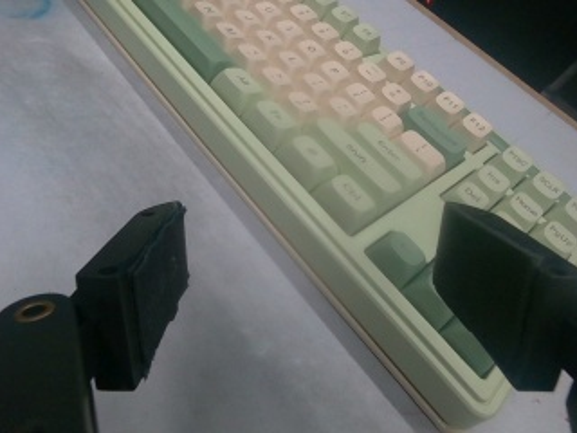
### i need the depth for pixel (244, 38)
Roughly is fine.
roughly 20 centimeters

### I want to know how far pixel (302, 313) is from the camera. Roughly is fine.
roughly 15 centimeters

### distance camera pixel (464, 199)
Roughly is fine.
roughly 18 centimeters

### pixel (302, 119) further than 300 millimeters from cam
nope

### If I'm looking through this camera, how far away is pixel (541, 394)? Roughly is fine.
roughly 16 centimeters

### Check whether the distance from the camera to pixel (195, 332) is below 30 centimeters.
yep

